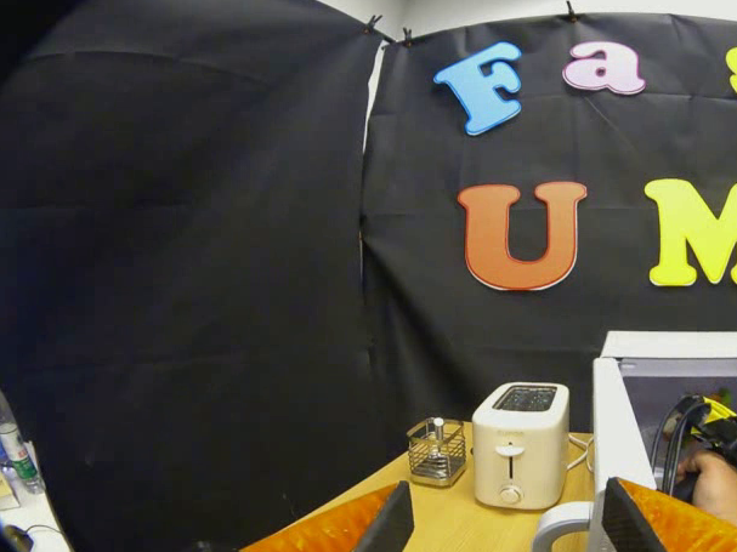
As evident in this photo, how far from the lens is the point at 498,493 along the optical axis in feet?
1.362

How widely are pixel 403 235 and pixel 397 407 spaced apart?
49.6 cm

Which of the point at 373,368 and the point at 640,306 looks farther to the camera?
the point at 373,368

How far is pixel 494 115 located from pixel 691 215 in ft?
1.874

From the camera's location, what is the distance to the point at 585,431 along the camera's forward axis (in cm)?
69.5

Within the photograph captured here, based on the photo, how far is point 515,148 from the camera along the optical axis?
873 millimetres

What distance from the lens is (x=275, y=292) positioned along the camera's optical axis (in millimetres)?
849

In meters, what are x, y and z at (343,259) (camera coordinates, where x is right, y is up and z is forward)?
(-0.065, 0.047, 0.962)

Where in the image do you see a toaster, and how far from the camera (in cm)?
(521, 461), 40.0 cm

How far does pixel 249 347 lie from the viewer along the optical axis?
31.45 inches

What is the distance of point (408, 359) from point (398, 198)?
18.50 inches

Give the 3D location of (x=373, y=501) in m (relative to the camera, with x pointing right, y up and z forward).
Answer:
(-0.006, -0.092, 0.122)

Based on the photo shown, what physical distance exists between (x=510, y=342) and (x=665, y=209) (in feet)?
1.663

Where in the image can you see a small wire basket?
[437,450]

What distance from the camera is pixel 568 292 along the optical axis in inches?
30.02

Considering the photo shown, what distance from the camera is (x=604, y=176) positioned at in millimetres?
751

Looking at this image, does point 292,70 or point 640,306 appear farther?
point 292,70

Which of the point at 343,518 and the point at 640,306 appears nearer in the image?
the point at 343,518

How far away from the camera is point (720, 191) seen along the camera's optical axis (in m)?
0.586
